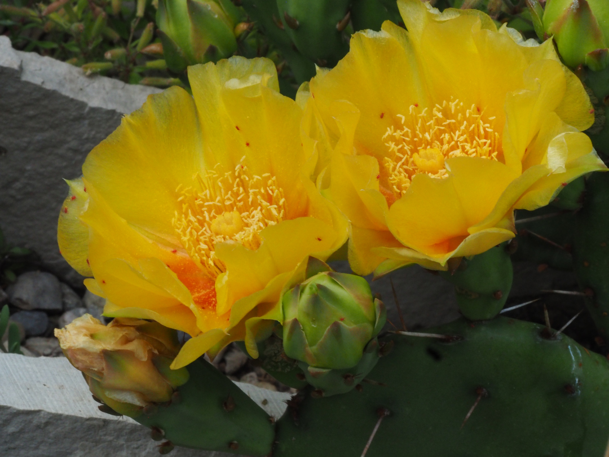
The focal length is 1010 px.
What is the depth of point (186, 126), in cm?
29.1
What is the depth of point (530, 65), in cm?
25.3
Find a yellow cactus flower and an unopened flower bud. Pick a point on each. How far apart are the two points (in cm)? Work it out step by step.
Yellow cactus flower: at (202, 208), depth ≈ 29.6 cm
Unopened flower bud: at (329, 318), depth ≈ 24.2 cm
Gap across the image ≈ 4.5 cm
Depth gap = 29.6 - 24.2 = 5.4 cm
Distance = √(gap across the image² + depth gap²) = √(4.5² + 5.4²) = 7.0 cm
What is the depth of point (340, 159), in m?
0.255
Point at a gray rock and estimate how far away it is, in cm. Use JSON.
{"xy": [36, 291], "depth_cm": 44.1}
